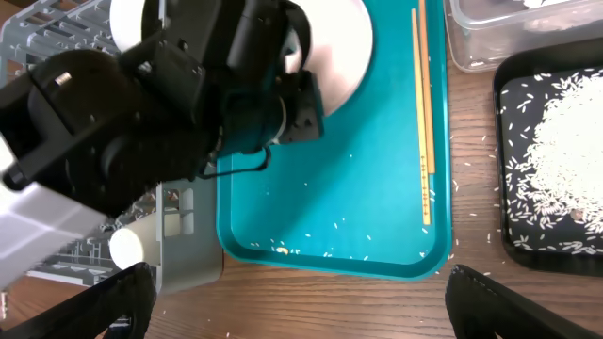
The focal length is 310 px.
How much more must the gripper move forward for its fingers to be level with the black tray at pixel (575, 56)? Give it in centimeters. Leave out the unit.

20.9

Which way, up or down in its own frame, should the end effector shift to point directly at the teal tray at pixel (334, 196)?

down

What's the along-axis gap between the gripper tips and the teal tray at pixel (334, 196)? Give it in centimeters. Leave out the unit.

25.4

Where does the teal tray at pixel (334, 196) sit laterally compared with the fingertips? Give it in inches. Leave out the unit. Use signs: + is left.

-1.6

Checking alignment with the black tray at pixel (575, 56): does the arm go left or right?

right

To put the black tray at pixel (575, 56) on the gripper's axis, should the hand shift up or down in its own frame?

up

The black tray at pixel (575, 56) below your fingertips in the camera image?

no

